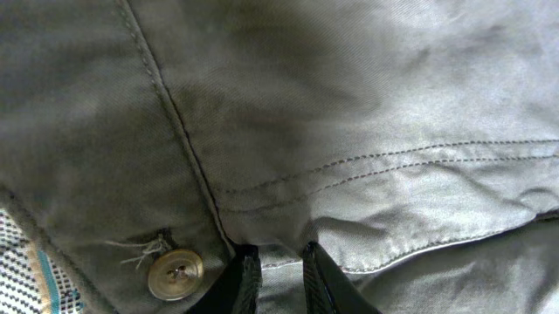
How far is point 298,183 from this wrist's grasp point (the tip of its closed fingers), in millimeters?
26

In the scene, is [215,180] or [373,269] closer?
[215,180]

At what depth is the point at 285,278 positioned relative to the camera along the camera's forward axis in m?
0.107

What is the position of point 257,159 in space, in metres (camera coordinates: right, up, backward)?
(-0.009, -0.001, -0.097)

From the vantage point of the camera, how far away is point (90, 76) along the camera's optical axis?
3.01 inches

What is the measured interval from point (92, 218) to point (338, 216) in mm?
80

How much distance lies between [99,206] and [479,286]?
166 millimetres

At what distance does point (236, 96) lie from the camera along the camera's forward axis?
0.302ft

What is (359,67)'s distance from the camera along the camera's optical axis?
0.104m

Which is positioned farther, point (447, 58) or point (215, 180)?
point (447, 58)

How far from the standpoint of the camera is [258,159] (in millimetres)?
97

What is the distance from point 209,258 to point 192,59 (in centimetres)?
6.4

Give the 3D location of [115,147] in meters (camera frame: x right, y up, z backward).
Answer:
(-0.048, 0.003, -0.080)

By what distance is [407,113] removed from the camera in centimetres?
11.2

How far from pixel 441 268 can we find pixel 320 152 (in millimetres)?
87

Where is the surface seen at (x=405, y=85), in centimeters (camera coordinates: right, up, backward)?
(4.8, 2.8, -11.0)

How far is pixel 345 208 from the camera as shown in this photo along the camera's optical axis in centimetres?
10.7

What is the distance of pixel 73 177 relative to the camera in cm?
7.7

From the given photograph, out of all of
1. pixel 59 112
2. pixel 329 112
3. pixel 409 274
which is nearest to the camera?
pixel 59 112

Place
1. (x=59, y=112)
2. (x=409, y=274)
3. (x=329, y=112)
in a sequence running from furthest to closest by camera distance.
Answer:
(x=409, y=274), (x=329, y=112), (x=59, y=112)

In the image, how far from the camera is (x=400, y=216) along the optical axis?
11.6 cm

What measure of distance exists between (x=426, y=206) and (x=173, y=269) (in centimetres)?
10.1

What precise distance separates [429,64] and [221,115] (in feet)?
0.278

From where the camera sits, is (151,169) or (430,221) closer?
(151,169)

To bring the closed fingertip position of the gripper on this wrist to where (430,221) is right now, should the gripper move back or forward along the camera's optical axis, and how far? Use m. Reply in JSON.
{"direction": "forward", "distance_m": 0.026}

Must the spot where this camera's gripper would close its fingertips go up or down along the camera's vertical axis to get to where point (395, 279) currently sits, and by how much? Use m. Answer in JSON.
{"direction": "down", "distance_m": 0.020}

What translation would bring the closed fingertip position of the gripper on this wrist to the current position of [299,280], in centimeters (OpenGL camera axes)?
(0.7, -1.4, -1.3)
